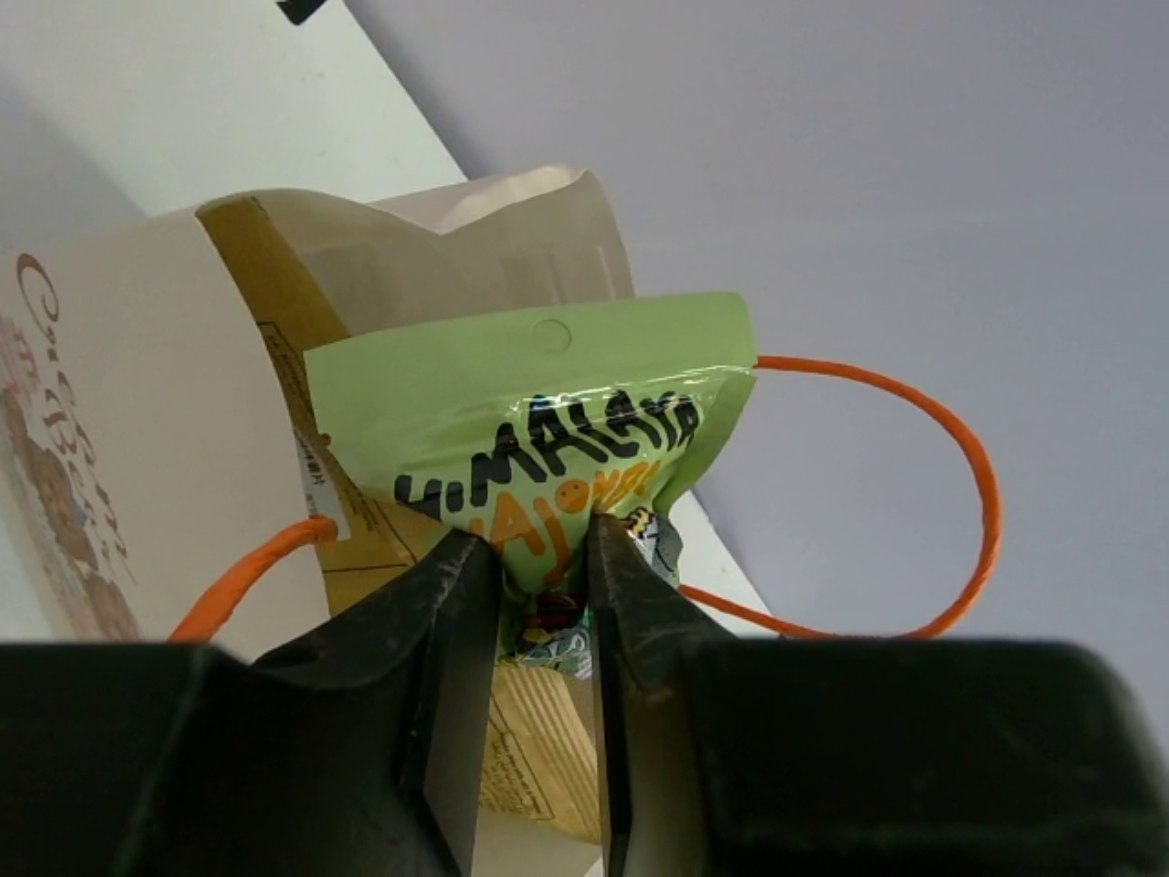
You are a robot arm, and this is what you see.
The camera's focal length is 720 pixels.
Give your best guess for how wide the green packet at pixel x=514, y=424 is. 5.4 cm
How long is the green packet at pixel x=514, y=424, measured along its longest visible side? 7.7 cm
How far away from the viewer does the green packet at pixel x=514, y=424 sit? 13.2 cm
